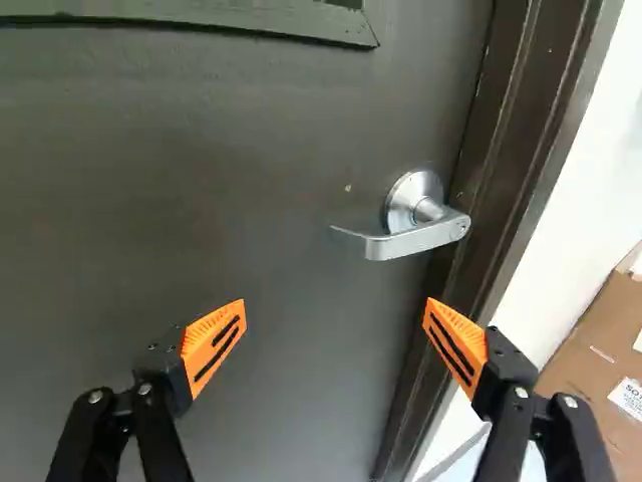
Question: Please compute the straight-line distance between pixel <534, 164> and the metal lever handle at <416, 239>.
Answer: Approximately 14.7 cm.

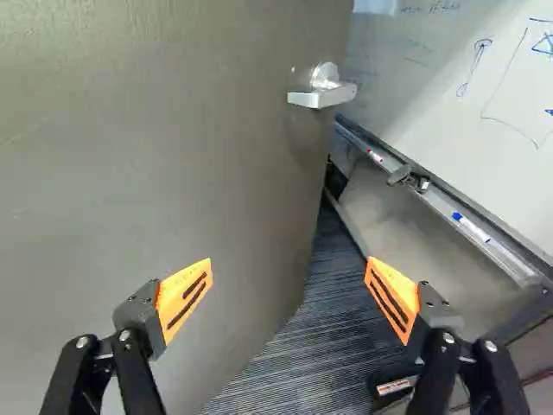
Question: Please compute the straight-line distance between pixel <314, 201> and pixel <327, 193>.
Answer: Approximately 121.9 cm.

